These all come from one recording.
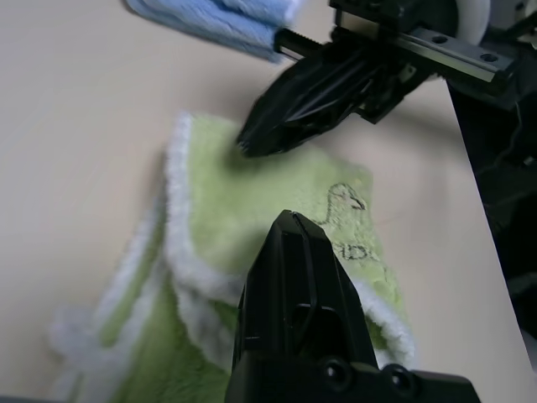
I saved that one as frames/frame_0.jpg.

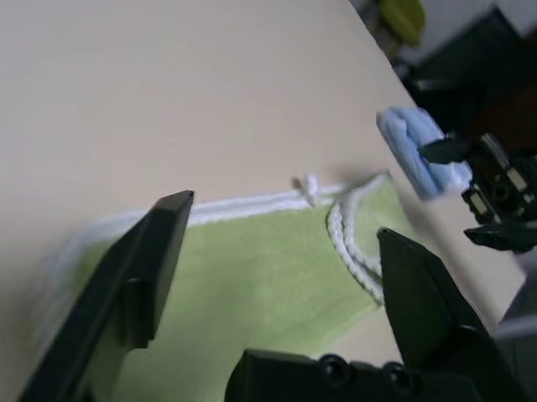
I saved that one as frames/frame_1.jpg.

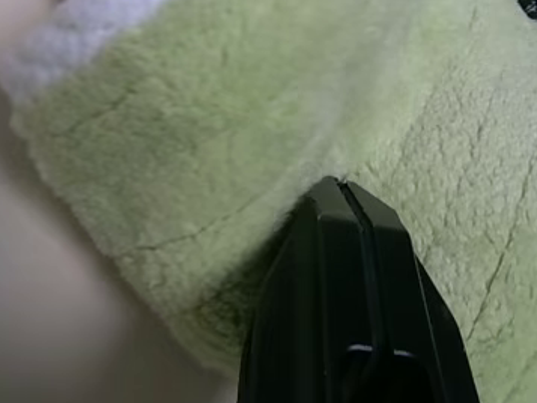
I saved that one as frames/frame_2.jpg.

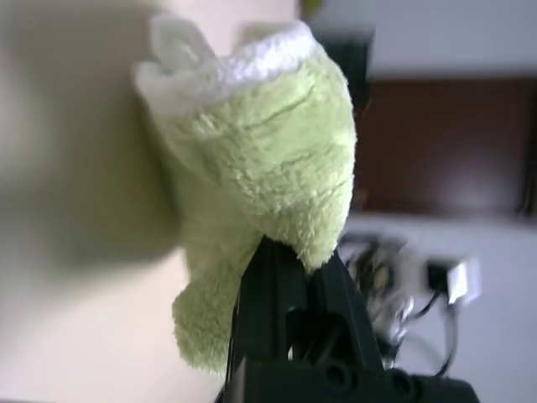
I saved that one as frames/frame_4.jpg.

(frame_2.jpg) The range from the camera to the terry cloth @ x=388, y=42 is 13.7 cm.
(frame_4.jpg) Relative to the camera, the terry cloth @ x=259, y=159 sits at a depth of 8.9 cm.
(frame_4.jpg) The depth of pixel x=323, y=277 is 8.8 cm.
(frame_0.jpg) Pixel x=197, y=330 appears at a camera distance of 13.1 cm.
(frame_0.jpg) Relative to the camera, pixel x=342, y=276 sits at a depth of 9.3 cm.
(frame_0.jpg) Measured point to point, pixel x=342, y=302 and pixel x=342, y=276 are 1.1 cm apart.
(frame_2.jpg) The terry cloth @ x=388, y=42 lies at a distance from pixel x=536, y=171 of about 4.9 cm.
